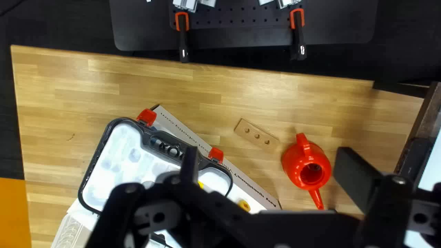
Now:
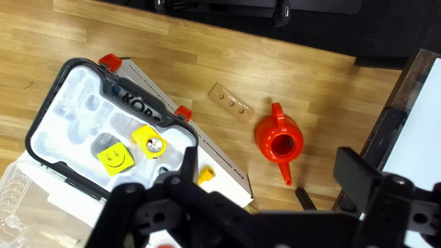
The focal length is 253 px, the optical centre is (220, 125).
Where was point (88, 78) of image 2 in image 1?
[129, 134]
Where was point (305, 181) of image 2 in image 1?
[335, 201]
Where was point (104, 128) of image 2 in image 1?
[146, 177]
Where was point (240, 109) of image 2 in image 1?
[266, 140]
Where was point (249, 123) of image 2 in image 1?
[275, 152]
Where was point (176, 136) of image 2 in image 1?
[213, 179]
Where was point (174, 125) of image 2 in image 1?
[209, 167]
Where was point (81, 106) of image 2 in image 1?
[124, 159]
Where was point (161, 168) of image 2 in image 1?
hidden
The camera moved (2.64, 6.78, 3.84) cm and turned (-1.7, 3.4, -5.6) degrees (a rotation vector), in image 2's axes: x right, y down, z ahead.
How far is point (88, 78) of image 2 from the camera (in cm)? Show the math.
Match in image 1: (129, 134)
Lens distortion: small
With the camera's turn undone = (129, 134) rotated by (1.7, -3.4, 5.6) degrees = (112, 117)
Shift in y = 117 − 78 = 39 px
Pixels from centre = 117 − 125 = -8 px
Depth = (focal length × move down − pixels from centre × move ahead) ÷ shift = (253 × 6.78 − (-8) × 3.84) ÷ 39 = (1715.34 − (-30.72)) ÷ 39 = 1746.06 ÷ 39 = 44.8 cm
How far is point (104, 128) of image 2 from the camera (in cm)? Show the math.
Match in image 1: (146, 177)
Lens distortion: small
With the camera's turn undone = (146, 177) rotated by (1.7, -3.4, 5.6) degrees = (125, 162)
Shift in y = 162 − 128 = 34 px
Pixels from centre = 162 − 125 = 37 px
Depth = (focal length × move down − pixels from centre × move ahead) ÷ shift = (253 × 6.78 − 37 × 3.84) ÷ 34 = (1715.34 − 142.08) ÷ 34 = 1573.26 ÷ 34 = 46.3 cm
